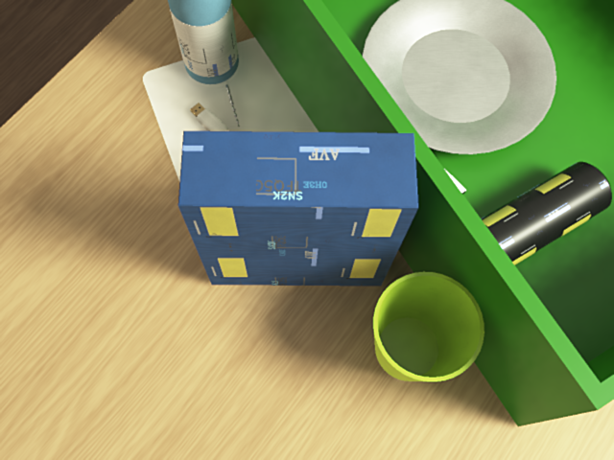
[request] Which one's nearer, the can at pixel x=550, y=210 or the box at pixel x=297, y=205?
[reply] Between the can at pixel x=550, y=210 and the box at pixel x=297, y=205, the one closer to the camera is the box.
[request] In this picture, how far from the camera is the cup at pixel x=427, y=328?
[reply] The image puts the cup at pixel x=427, y=328 at a depth of 63.7 cm.
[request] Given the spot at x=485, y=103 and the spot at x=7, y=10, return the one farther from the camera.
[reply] Between the spot at x=485, y=103 and the spot at x=7, y=10, the greater distance from the camera belongs to the spot at x=7, y=10.
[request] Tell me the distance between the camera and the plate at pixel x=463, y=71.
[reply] From the look of it, the plate at pixel x=463, y=71 is 72.9 cm from the camera.
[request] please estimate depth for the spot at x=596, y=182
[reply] The estimated depth of the spot at x=596, y=182 from the camera is 63.4 cm.
